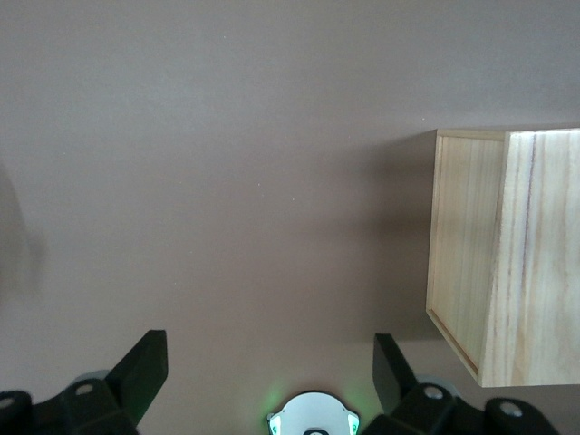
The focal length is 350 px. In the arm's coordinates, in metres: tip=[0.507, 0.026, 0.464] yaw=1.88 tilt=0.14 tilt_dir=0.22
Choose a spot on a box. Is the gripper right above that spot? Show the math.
Box: at (503, 255)
Going straight down, the gripper lands at: (290, 196)
Error right in the image ≈ 0.266 m
Error up in the image ≈ -0.045 m
Image right, in the arm's axes = (cos(yaw), sin(yaw)) = (cos(1.88), sin(1.88)) = (-0.304, 0.953)
Image up, in the arm's axes = (-sin(yaw), cos(yaw)) = (-0.953, -0.304)
Move = error right × image right + error up × image up = 0.266 × (-0.304, 0.953) + (-0.045) × (-0.953, -0.304) = (-0.038, 0.267) m
Goal = tip + move = (0.507, 0.026) + (-0.038, 0.267) = (0.469, 0.293) m
Distance to move = √((-0.038)² + 0.267²) = 0.270 m
Lined up (within 0.02 m)? 0.270 ≥ 0.02, so no
